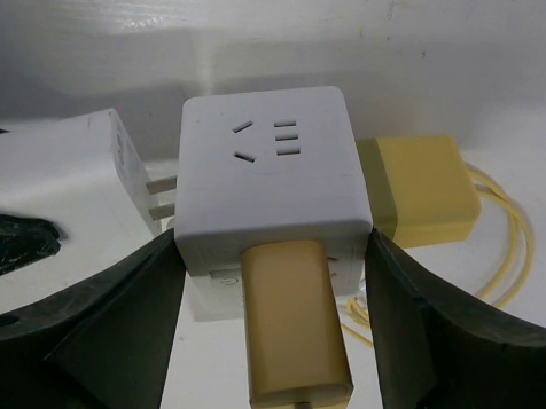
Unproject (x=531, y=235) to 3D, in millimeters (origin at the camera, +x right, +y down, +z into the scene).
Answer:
(142, 17, 241)

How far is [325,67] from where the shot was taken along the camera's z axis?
187mm

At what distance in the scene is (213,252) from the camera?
138mm

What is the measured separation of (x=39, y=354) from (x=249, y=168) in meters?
0.087

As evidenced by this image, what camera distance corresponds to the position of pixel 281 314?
0.125 m

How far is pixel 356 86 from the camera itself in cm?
19.2

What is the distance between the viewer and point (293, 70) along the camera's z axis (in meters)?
0.188

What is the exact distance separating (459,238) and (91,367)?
13.6cm

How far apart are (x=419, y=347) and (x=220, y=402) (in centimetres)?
27.2

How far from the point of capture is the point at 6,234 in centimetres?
13.7

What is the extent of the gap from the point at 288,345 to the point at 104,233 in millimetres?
75

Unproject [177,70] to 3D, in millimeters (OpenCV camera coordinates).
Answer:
(-40, -56, 188)

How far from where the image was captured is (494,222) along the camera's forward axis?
236mm

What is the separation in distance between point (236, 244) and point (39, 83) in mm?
121

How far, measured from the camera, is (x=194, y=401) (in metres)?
0.321

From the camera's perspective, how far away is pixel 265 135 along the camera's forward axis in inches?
5.89

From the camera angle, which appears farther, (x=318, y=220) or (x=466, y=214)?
(x=466, y=214)

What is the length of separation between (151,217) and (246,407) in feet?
0.706

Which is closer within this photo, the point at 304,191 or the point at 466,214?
the point at 304,191

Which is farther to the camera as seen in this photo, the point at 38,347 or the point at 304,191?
the point at 304,191

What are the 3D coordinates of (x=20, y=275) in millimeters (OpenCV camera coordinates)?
(-138, 39, 252)

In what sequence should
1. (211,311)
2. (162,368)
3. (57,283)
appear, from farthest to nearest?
(57,283) → (211,311) → (162,368)

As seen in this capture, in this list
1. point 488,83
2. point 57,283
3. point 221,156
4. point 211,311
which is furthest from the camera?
point 57,283
